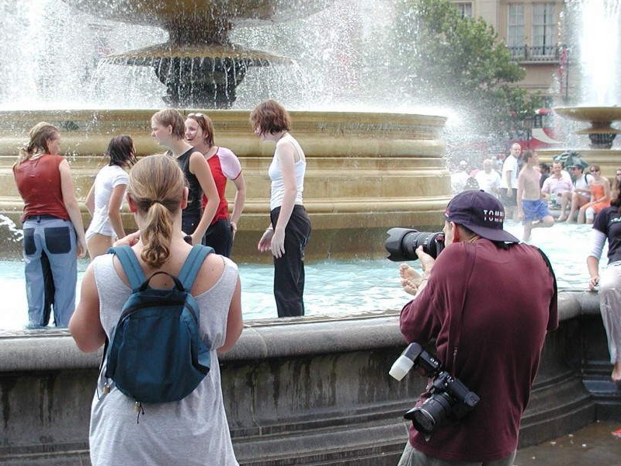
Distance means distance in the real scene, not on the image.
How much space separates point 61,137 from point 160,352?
20.3 ft

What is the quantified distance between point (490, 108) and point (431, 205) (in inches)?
1714

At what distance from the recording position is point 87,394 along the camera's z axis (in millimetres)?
4356

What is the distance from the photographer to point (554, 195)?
1985cm

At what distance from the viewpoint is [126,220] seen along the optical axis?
8565 mm

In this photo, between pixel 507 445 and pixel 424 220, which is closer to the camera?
pixel 507 445

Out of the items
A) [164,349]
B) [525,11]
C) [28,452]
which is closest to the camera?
[164,349]

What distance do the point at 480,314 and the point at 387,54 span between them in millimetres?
43072

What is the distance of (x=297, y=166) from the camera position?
6.07 metres

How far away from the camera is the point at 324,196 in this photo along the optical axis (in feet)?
29.2

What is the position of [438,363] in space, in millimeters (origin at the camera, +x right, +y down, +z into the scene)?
(390, 397, 3217)

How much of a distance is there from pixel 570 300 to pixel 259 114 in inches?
80.0

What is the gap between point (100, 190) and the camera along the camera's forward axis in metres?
6.24

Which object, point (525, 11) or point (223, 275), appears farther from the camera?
point (525, 11)

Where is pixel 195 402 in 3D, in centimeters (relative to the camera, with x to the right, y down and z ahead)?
(-32, 47, 288)

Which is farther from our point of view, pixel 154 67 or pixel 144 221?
pixel 154 67

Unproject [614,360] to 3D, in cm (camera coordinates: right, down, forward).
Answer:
(171, 72, 595)

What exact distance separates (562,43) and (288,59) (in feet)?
178

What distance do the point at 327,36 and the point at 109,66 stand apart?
834 inches

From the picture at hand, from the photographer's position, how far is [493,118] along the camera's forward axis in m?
52.1

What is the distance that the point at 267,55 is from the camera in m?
10.7

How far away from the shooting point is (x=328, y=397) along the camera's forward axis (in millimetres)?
4841

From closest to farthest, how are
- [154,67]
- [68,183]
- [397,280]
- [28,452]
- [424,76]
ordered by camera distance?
[28,452] < [68,183] < [397,280] < [154,67] < [424,76]
